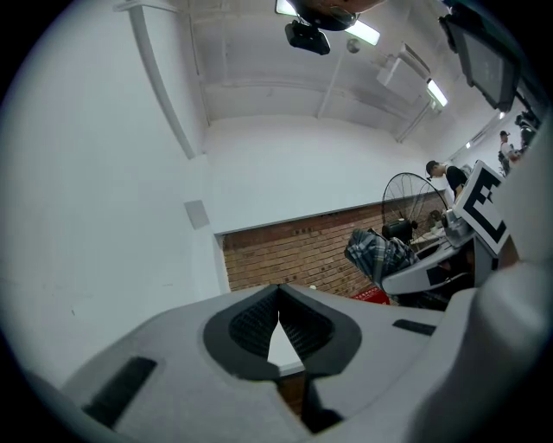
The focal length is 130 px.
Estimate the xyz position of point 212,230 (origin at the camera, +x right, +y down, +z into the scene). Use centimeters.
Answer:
(-54.0, 7.7, 102.2)

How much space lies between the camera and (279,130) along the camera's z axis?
5.183 ft

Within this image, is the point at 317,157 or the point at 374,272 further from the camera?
the point at 317,157

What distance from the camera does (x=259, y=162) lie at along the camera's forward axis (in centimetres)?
133.6

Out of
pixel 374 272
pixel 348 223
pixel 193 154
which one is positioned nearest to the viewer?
pixel 374 272

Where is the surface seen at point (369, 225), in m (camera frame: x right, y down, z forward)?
(1.153, 0.049, 1.424)

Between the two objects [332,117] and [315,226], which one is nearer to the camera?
[315,226]

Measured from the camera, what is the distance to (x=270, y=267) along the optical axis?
45.25 inches

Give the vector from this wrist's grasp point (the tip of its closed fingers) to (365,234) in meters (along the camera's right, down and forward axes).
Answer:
(0.122, -0.035, 0.058)

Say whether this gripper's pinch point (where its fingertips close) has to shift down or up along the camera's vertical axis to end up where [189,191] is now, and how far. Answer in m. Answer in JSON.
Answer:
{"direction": "up", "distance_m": 0.287}

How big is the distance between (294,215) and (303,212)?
0.099m

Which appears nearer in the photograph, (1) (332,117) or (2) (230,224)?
(2) (230,224)

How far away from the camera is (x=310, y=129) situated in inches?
66.36

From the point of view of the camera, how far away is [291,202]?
4.000 ft

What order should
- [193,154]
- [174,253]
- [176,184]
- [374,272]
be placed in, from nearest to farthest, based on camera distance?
[374,272] < [174,253] < [176,184] < [193,154]

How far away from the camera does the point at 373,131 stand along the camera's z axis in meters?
2.084

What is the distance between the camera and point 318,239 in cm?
129.1

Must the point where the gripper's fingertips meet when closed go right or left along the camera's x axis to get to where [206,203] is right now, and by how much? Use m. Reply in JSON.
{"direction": "left", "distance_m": 0.578}

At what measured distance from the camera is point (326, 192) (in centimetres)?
130.8

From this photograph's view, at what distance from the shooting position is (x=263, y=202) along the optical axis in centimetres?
117.9

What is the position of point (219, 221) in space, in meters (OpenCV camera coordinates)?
(-0.498, 0.004, 1.071)

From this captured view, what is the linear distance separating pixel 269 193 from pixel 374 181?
4.819ft

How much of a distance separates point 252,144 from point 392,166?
7.697 ft

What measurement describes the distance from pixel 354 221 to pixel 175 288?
68.85 inches

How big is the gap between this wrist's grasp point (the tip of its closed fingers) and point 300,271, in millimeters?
1154

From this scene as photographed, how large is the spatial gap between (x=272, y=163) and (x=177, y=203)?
1.005 m

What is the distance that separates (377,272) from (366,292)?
138.2cm
